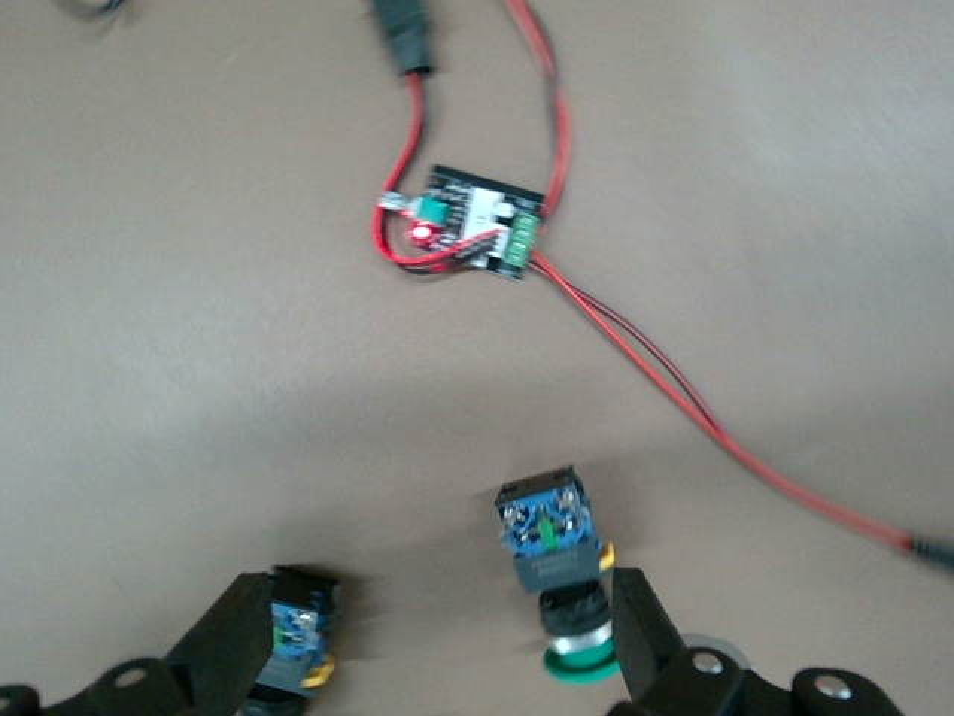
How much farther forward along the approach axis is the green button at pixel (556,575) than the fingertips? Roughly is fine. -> 2 inches
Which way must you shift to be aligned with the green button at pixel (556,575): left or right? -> right
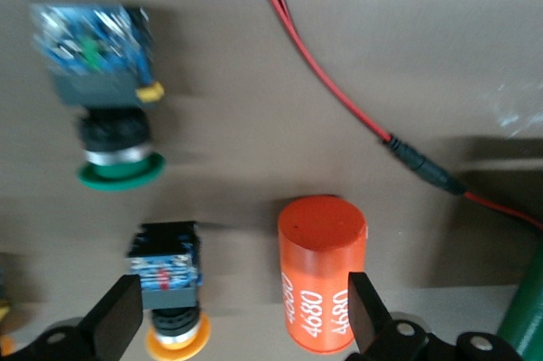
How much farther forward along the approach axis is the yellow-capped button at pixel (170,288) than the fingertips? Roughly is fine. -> 1 inch
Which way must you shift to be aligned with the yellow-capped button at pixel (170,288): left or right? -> left
